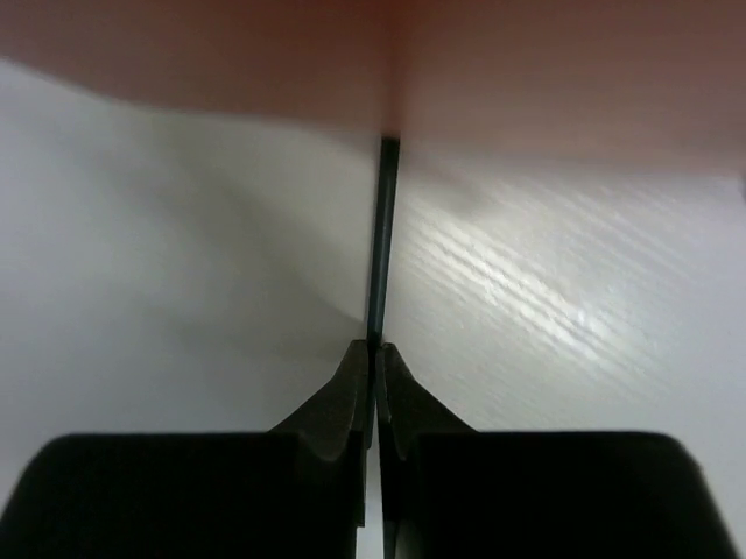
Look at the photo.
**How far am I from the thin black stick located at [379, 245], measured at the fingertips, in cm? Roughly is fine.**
3cm

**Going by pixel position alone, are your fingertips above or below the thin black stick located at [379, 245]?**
below

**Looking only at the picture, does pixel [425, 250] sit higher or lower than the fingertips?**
higher

